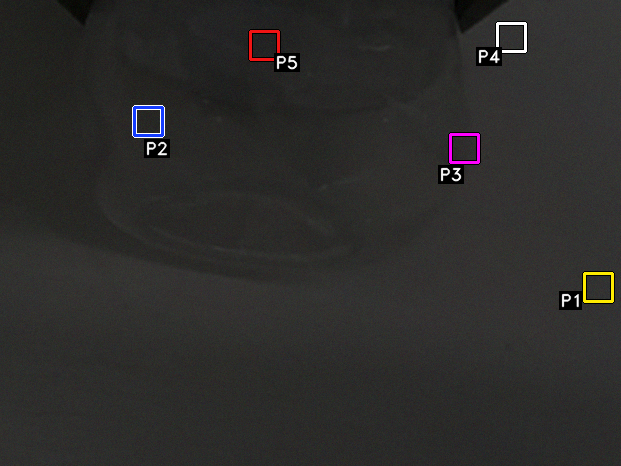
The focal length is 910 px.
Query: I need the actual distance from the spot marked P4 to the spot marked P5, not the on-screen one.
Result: about 3.6 inches
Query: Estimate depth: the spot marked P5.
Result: about 4.9 inches
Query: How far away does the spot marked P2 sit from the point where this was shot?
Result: about 5.7 inches
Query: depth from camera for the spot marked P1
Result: about 7.6 inches
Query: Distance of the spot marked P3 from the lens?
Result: about 7.3 inches
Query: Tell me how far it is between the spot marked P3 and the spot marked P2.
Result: about 2.8 inches
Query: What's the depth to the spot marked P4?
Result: about 7.9 inches
